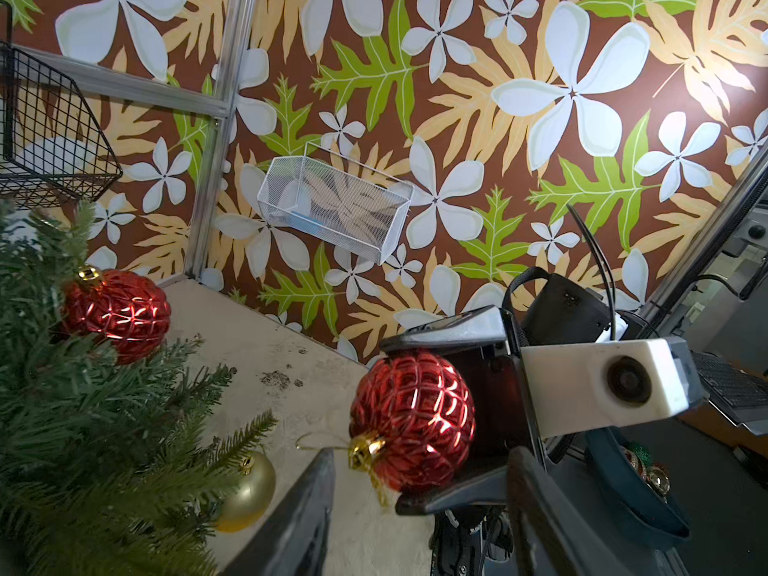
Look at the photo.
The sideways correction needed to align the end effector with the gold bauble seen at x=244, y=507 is 145 mm left.
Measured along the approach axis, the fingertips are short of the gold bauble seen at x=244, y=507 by 95 mm.
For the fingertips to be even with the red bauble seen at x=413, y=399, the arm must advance 29 mm.
